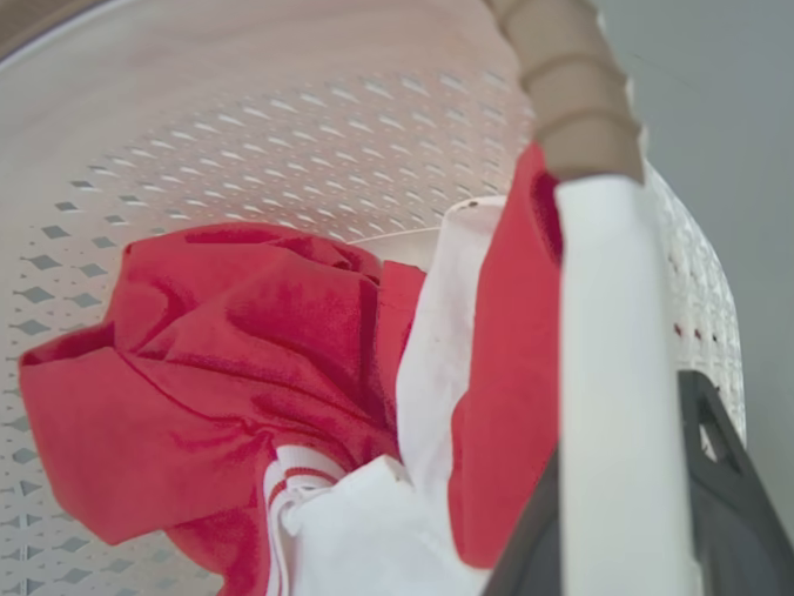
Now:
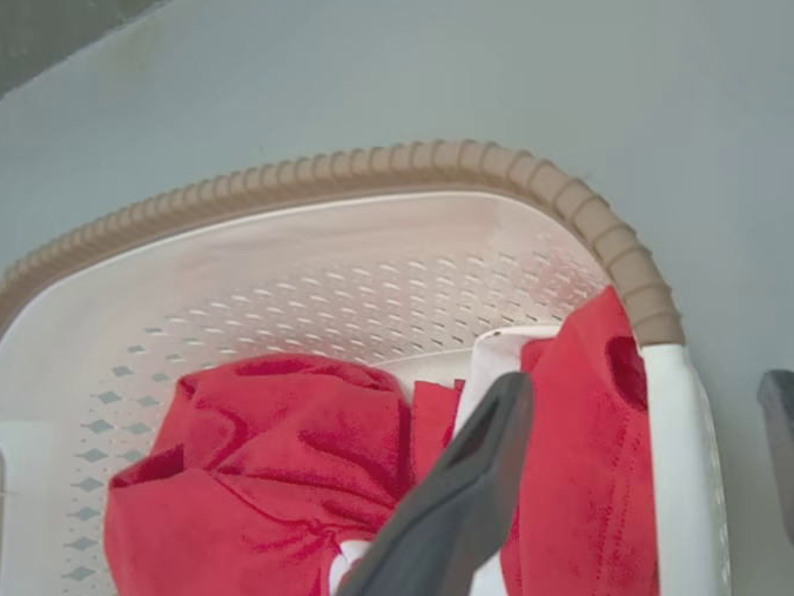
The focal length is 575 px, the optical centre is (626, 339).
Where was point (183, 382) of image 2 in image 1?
[129, 250]
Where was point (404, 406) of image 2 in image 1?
[370, 290]
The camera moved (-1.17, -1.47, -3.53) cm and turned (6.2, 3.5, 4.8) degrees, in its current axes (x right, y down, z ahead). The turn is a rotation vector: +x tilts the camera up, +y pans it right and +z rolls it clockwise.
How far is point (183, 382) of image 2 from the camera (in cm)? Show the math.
Match in image 1: (129, 250)
Lens distortion: too large to triangulate
Estimated depth ≈ 21.8 cm
